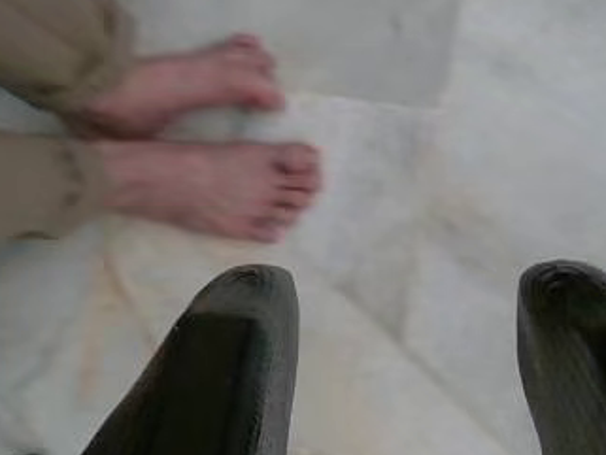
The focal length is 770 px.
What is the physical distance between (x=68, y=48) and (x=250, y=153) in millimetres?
180

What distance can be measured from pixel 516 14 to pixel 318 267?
0.29m

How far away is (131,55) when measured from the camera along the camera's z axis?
671 mm

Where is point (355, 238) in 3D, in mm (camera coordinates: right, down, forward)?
(48, 11, 691)

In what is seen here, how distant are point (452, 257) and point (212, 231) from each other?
0.23m

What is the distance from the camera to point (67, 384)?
2.592 ft

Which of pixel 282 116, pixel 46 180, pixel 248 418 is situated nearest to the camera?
pixel 248 418

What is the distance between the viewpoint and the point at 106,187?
0.68 metres

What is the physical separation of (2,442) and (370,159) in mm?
483

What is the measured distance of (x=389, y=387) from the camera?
0.67 m

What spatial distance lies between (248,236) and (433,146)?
7.31 inches

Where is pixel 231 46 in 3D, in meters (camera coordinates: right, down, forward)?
(-0.067, -0.171, 0.732)

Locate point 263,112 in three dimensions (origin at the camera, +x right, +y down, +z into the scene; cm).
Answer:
(-3.7, -10.9, 73.3)

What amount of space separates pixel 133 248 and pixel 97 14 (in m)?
0.25

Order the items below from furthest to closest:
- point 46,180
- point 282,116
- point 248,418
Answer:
point 282,116 > point 46,180 > point 248,418

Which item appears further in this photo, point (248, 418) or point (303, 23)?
point (303, 23)

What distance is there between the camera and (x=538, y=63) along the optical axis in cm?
67.3

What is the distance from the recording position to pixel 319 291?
69.3 centimetres

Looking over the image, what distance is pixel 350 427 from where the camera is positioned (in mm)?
671

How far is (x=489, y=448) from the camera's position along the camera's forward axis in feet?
2.09

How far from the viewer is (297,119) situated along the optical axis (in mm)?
723
